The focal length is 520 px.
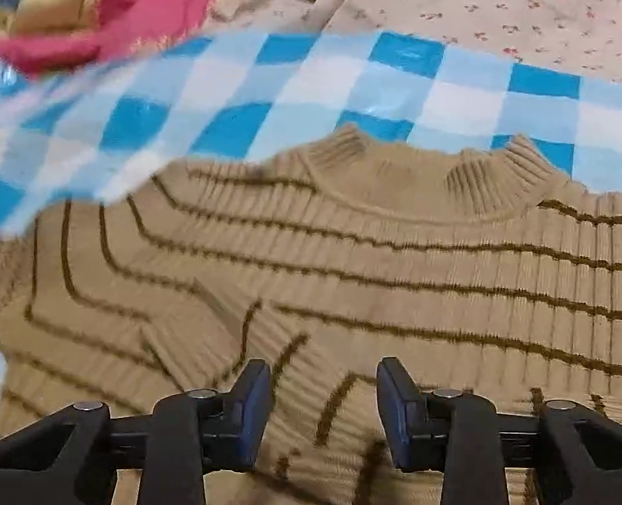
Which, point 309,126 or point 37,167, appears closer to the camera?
point 309,126

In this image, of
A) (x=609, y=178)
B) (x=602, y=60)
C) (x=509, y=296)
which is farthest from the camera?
(x=602, y=60)

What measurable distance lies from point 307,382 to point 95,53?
655 mm

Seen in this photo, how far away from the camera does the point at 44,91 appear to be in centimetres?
57.2

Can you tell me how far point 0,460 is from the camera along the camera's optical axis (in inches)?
2.57

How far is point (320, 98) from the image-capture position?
0.38 metres

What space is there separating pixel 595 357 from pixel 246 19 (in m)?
0.45

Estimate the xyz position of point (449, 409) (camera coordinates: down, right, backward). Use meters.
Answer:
(0.030, 0.026, -0.094)

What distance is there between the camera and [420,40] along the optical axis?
39.7 cm

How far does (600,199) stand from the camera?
25.5cm

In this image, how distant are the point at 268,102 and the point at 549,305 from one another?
0.864 ft

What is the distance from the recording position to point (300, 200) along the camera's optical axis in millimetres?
315

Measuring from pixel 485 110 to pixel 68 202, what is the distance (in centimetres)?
30.0

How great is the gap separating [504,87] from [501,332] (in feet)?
0.72

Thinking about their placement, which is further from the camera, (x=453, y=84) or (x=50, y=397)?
(x=453, y=84)

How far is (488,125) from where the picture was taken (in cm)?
33.3

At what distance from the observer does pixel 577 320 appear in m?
0.21

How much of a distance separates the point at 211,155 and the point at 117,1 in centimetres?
48.4

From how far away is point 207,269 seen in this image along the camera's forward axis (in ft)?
0.97

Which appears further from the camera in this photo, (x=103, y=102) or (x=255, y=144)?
(x=103, y=102)

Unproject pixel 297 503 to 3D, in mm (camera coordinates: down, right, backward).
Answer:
(98, -6, -188)

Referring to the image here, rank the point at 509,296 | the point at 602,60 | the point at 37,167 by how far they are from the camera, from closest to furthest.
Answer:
the point at 509,296 → the point at 602,60 → the point at 37,167

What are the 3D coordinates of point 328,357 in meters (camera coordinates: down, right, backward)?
(0.045, 0.008, -0.221)
